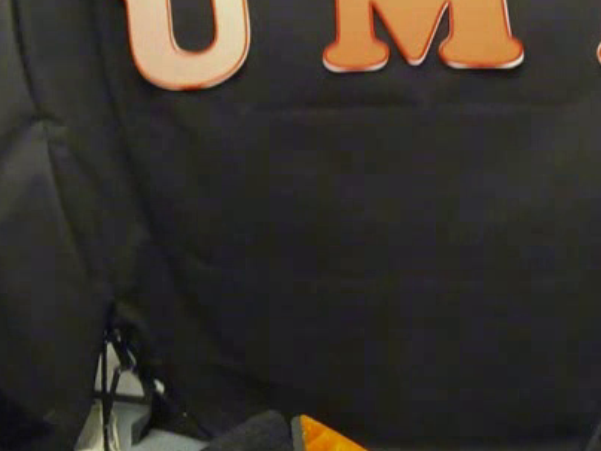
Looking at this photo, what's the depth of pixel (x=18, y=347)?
90.9 centimeters.
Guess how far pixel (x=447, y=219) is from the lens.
81.1 centimeters.
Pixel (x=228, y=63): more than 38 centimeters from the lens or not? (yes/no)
Yes.
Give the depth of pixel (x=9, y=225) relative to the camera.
86.2 centimeters.
